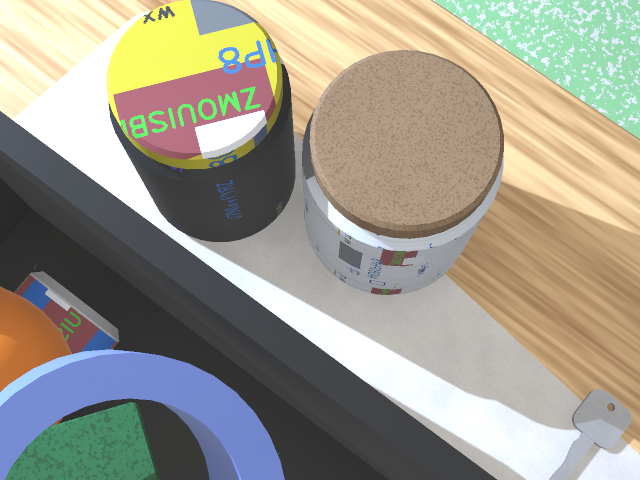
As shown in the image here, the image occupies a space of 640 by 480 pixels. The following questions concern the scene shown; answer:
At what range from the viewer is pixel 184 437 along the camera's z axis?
1.441ft

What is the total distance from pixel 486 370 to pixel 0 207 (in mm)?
256

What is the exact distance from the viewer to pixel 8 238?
466 mm

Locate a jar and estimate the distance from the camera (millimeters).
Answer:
(205,117), 359 millimeters

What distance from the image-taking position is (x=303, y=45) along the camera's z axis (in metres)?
0.501

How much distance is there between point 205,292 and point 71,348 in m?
0.142

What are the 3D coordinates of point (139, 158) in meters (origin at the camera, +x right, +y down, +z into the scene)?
(-0.076, -0.034, 0.374)

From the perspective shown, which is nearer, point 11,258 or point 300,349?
point 300,349

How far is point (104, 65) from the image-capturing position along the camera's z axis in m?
0.496

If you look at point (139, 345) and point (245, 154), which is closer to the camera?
point (245, 154)

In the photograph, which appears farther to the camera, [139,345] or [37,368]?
[139,345]

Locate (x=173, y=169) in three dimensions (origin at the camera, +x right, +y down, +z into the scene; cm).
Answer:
(-6.1, -2.9, 37.0)

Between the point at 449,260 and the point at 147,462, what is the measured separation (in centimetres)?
17.2

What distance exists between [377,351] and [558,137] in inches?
6.09

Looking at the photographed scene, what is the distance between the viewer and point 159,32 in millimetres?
369

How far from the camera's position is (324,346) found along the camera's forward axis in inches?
17.90

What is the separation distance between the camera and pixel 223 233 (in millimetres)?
447

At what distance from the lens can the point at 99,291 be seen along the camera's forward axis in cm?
45.9
